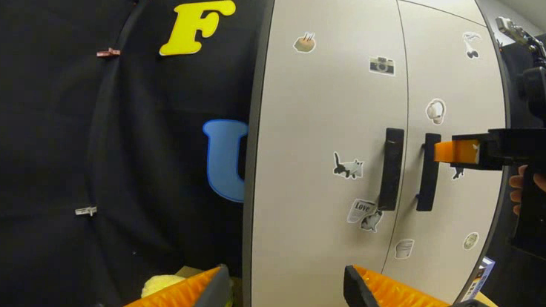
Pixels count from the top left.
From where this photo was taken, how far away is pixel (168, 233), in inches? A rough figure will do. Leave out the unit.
33

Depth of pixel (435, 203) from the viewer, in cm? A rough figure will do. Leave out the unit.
35

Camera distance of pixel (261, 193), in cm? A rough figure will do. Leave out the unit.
40

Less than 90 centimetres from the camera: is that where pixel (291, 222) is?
Yes

